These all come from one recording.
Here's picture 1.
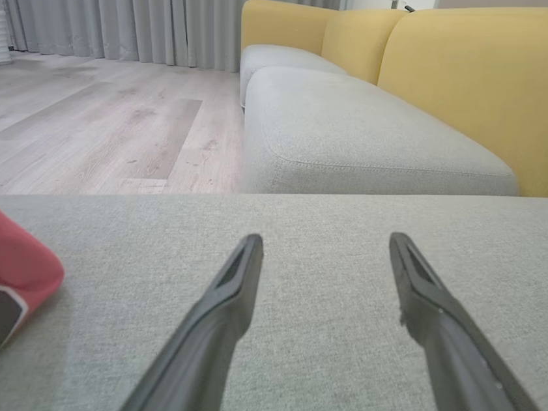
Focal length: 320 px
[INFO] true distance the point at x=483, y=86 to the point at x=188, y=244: 89.5 centimetres.
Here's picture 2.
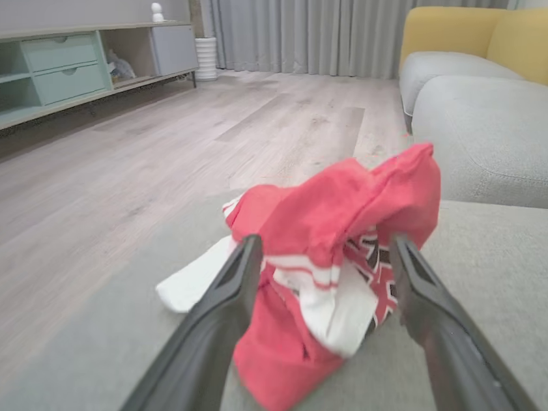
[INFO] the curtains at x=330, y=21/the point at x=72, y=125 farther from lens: The curtains at x=330, y=21.
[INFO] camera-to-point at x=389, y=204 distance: 15.1 centimetres.
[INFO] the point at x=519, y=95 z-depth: 93.4 centimetres.
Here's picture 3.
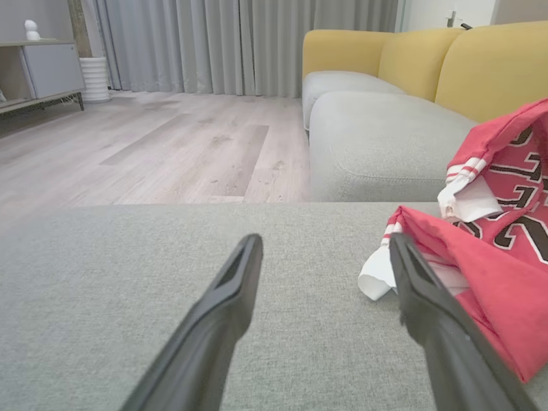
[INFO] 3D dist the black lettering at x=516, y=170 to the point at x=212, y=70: 361.3 centimetres.
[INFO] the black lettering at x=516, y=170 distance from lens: 25.7 centimetres.
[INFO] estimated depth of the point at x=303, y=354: 19.7 centimetres.
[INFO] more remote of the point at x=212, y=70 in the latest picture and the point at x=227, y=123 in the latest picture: The point at x=212, y=70 in the latest picture.
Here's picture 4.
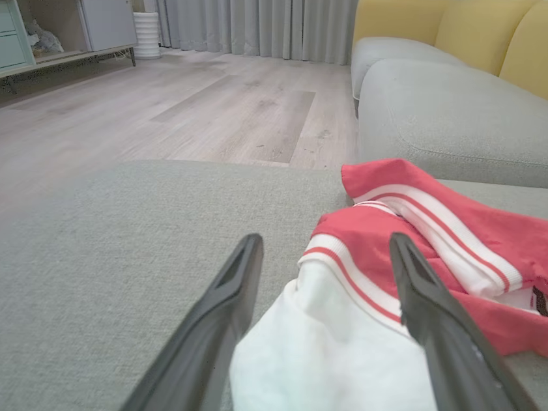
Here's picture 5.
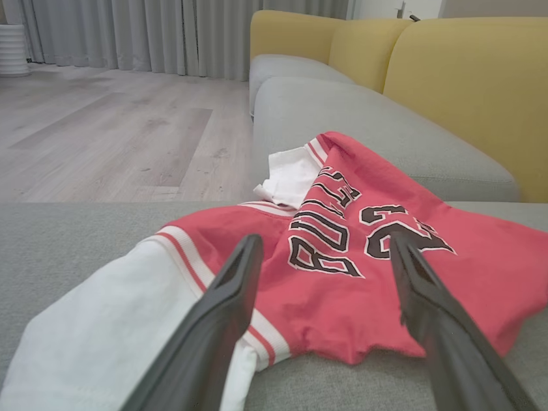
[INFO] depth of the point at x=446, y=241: 26.8 centimetres.
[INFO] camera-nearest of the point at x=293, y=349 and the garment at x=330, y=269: The point at x=293, y=349.
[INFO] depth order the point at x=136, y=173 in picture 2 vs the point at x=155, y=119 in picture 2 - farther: The point at x=155, y=119 in picture 2.
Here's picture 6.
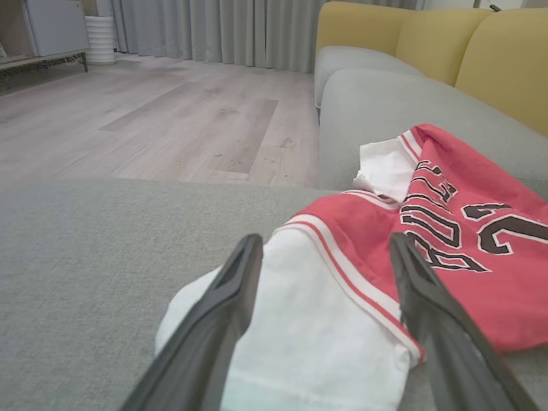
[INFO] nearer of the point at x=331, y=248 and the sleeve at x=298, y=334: The sleeve at x=298, y=334.
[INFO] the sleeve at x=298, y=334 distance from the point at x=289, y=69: 356.3 centimetres.
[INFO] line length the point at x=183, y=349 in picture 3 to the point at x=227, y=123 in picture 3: 242.0 centimetres.
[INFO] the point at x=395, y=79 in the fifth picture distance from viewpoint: 138.6 centimetres.
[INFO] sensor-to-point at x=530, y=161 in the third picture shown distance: 24.9 centimetres.
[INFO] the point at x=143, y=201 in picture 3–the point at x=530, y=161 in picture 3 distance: 123.4 centimetres.
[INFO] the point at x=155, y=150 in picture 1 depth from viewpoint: 139.8 centimetres.
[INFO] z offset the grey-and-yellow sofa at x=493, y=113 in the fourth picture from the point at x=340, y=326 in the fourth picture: 47.9 centimetres.
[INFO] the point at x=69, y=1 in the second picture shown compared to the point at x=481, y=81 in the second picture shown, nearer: The point at x=481, y=81 in the second picture shown.
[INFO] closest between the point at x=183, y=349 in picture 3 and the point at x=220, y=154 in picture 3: The point at x=183, y=349 in picture 3.
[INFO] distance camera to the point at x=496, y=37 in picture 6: 109.7 centimetres.
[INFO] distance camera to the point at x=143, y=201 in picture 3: 126.4 centimetres.
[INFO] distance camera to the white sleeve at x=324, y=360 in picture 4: 14.1 centimetres.
